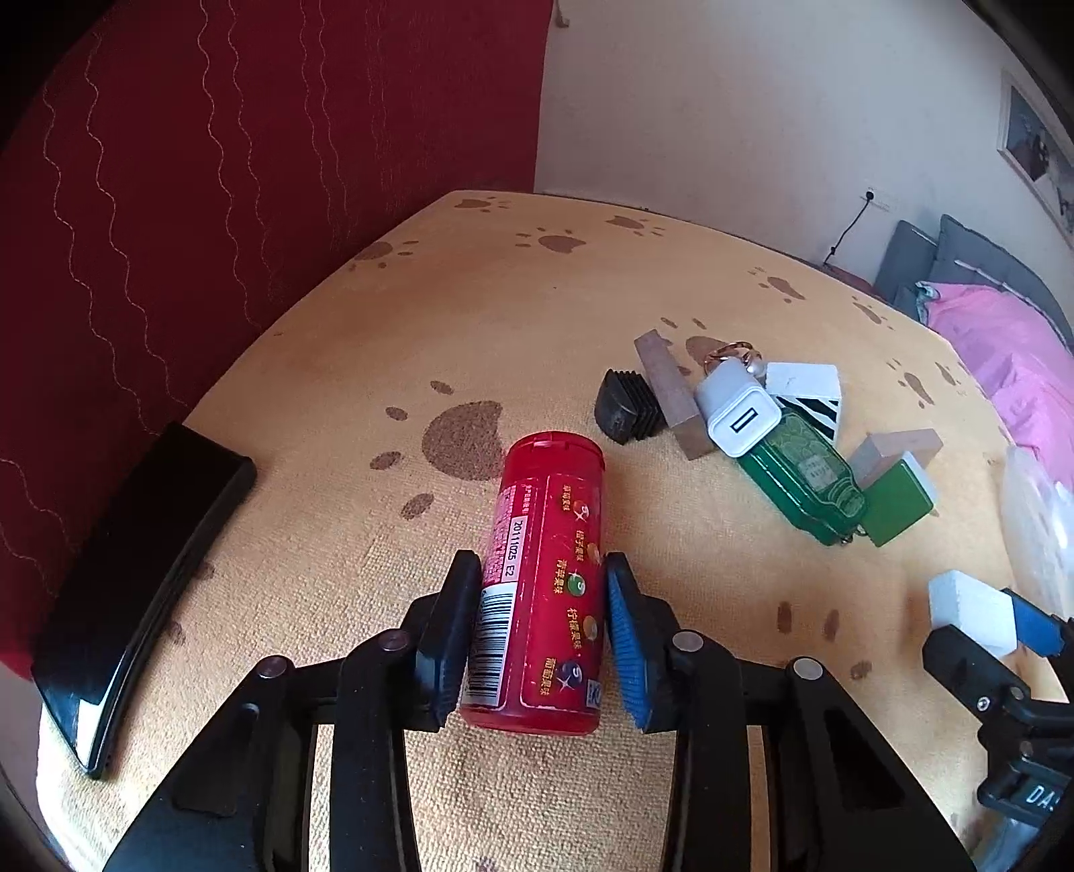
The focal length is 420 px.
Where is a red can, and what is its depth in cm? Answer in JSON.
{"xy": [548, 583], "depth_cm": 10.0}
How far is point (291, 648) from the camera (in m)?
0.105
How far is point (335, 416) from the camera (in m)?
0.171
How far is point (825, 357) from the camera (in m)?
0.251
